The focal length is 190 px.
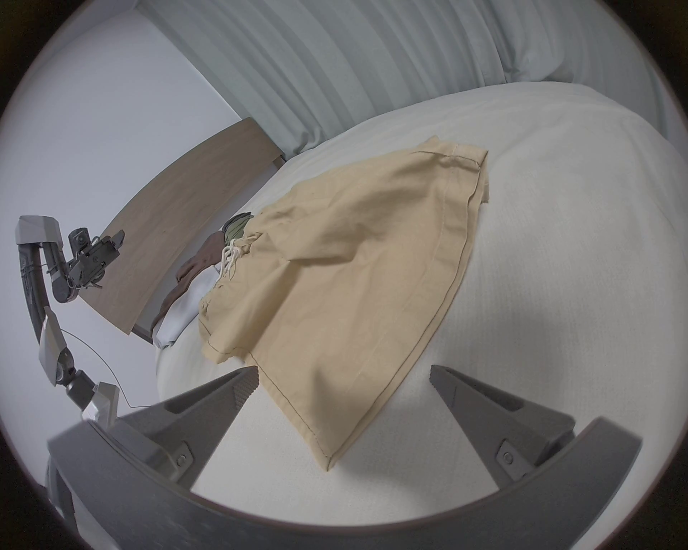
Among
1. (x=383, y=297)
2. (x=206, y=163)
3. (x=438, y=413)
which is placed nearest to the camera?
(x=438, y=413)

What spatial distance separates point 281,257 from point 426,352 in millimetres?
191

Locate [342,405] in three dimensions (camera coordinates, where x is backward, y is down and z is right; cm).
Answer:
(-9.9, 7.8, 0.0)

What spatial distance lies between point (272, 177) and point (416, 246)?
46.87 inches

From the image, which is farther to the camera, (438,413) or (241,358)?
(241,358)

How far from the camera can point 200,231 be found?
32.78 inches

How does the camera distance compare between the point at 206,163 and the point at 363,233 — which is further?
the point at 206,163

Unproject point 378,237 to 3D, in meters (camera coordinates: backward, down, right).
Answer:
(-0.159, -0.034, 0.031)

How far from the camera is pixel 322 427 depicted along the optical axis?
0.097 meters

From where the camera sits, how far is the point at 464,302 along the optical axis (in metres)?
0.101

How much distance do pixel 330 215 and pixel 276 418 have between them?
0.580 feet

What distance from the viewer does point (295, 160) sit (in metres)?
1.038

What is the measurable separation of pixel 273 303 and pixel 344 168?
0.830 feet

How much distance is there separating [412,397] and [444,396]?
0.019 meters

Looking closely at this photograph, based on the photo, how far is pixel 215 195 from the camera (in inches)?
34.92

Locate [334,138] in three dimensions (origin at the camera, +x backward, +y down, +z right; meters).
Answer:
(-0.954, -0.829, -0.049)

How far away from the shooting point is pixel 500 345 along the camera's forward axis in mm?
77

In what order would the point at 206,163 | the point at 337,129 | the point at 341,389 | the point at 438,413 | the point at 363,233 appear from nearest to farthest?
the point at 438,413 → the point at 341,389 → the point at 363,233 → the point at 206,163 → the point at 337,129

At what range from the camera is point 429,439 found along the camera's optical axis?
0.070 metres

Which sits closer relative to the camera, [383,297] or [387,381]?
[387,381]

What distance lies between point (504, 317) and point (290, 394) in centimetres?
15.4

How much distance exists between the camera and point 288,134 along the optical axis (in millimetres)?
1055

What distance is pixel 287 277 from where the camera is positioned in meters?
0.196
